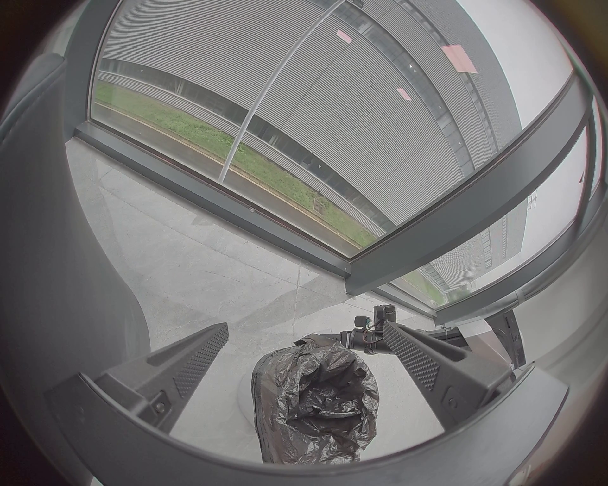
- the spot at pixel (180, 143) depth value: 0.40 m.
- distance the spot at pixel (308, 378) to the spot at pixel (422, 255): 0.52 m.
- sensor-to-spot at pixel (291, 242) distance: 0.62 m.
